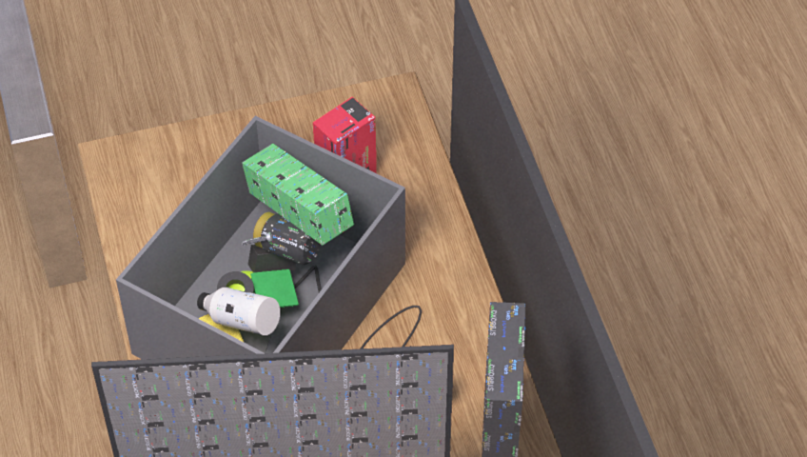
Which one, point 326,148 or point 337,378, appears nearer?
point 337,378

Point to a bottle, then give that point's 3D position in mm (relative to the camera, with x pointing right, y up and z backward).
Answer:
(241, 309), at (-263, -132, -3073)

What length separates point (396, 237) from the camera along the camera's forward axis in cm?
322.2

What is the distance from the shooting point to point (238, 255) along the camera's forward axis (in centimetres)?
333.5

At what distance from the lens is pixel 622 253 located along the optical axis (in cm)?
446.4

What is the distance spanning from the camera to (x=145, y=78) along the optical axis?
4.790m

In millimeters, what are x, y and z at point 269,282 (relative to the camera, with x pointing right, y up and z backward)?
(-226, -91, -3209)

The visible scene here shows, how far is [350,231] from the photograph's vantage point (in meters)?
3.334

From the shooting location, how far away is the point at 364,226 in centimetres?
329.4

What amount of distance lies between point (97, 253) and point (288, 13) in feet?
2.872

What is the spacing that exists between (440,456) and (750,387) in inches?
57.35

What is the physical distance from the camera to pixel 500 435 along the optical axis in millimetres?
2922

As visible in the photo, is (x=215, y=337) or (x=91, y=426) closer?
(x=215, y=337)

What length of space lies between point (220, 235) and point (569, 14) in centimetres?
186.0

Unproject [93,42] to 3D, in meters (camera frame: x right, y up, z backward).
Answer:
(-0.794, 0.477, -4.863)

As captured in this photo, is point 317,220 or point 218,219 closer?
point 317,220

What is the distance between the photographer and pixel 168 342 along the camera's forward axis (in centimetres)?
310.1

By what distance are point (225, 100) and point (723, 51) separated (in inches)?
50.16
